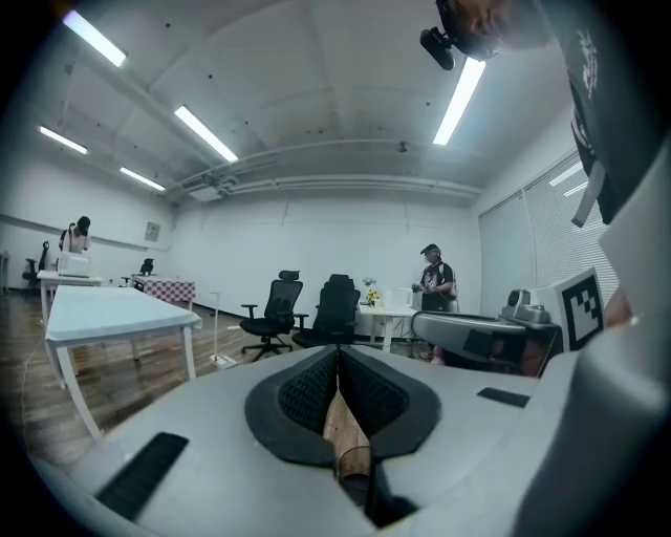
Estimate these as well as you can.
Do you think pixel (374, 245) or pixel (204, 294) is closer to the camera? Tell me briefly.
Closer: pixel (374, 245)
Do you think pixel (234, 363) or pixel (421, 240) is closer to the camera? Tell me briefly.
Closer: pixel (234, 363)
Do you think pixel (418, 151) or pixel (245, 299) is closer to the camera? Tell me briefly.
Closer: pixel (418, 151)
